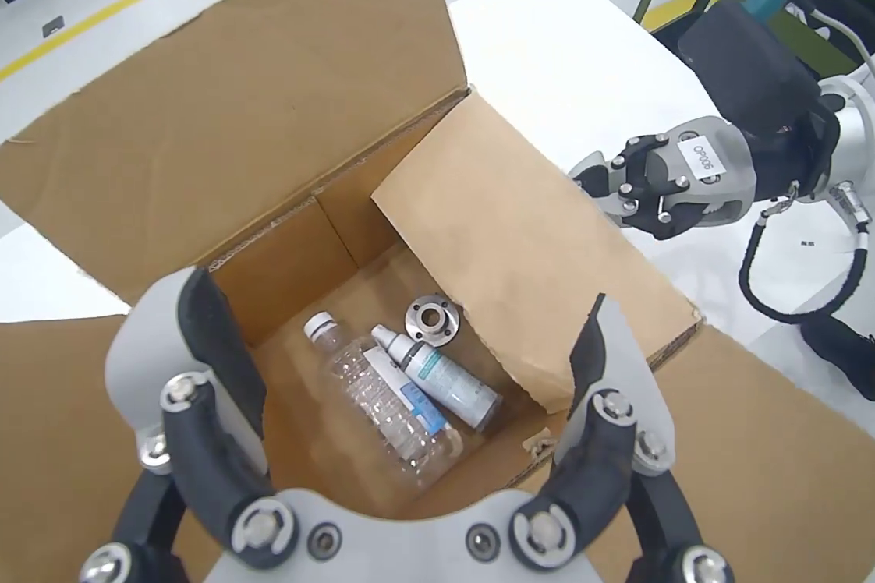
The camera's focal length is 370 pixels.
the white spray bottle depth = 328 millimeters
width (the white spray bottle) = 36 millimeters
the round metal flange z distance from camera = 367 millimeters
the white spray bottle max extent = 133 millimeters
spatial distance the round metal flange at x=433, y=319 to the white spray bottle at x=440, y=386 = 68 millimeters
